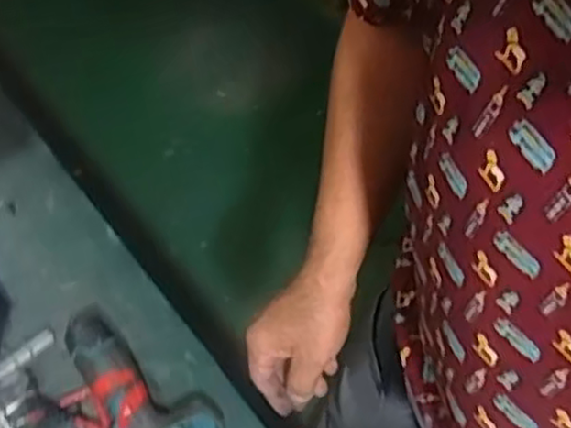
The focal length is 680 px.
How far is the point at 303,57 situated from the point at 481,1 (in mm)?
2154

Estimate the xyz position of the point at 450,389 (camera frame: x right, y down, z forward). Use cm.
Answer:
(8.4, 9.1, 38.4)

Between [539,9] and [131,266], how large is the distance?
2.267 feet

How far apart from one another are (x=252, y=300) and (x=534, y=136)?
144.0cm

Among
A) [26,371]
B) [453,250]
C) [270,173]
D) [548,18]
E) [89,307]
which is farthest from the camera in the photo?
[270,173]

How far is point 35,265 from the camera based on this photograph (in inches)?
34.07

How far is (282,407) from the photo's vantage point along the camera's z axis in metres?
0.65

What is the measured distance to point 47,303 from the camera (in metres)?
0.84

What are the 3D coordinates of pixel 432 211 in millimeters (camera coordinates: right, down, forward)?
(67, -2, 333)

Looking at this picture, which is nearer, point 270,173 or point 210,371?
point 210,371

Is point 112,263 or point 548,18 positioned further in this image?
point 112,263

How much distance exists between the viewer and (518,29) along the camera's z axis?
253mm

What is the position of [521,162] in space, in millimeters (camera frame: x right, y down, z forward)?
(86, -20, 269)

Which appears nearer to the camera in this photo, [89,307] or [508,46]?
[508,46]

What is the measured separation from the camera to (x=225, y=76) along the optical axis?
2.37 metres

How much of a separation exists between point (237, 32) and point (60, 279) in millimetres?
1637

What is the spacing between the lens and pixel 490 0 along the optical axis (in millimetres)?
259

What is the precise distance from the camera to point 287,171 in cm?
182.9

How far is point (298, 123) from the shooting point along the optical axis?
1.94m

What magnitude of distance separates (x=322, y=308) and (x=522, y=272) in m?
0.30

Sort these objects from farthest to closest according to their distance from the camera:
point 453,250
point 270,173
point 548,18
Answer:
point 270,173 → point 453,250 → point 548,18

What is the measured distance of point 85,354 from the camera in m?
0.72

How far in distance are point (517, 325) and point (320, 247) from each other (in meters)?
0.26
